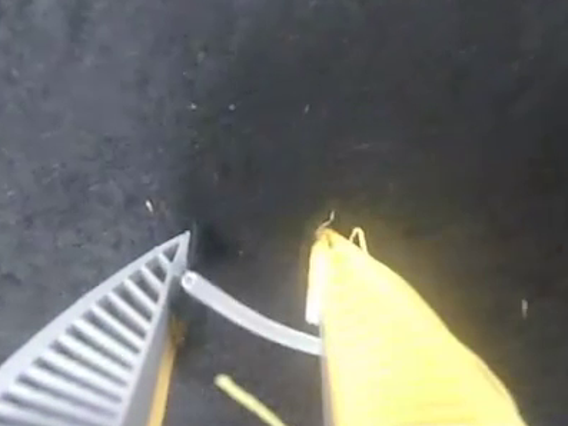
Out of pixel (86,373) and pixel (261,382), the one further from the camera is pixel (261,382).
Out of pixel (415,6) and pixel (518,323), the one further from the camera is pixel (518,323).
Out of pixel (399,345) and pixel (475,76), the one further from the camera is pixel (475,76).
